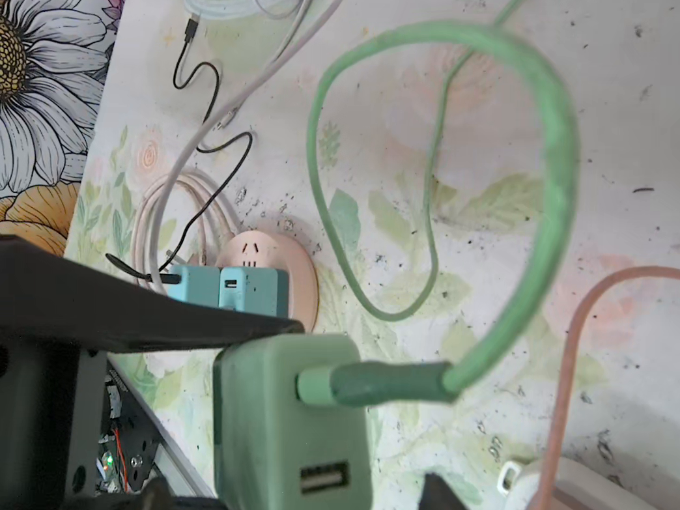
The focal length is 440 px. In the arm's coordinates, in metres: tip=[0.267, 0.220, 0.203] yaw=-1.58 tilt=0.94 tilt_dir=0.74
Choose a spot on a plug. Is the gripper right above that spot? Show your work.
Plug: at (290, 450)
Where the gripper would land: (288, 500)
Gap right in the image: about 0.002 m
Gap up in the image: about 0.011 m
Image right, in the arm's axes = (cos(yaw), sin(yaw)) = (cos(-1.58), sin(-1.58)) = (-0.009, -1.000)
Image up, in the arm's axes = (-sin(yaw), cos(yaw)) = (1.000, -0.009)
Move = gap right * image right + gap up * image up = 0.002 * (-0.009, -1.000) + 0.011 * (1.000, -0.009) = (0.011, -0.002) m
Goal = tip + move = (0.267, 0.220) + (0.011, -0.002) = (0.278, 0.218) m
Distance to move = sqrt(0.011^2 + (-0.002)^2) = 0.011 m
Lined up (within 0.02 m)? 0.011 < 0.02, so yes
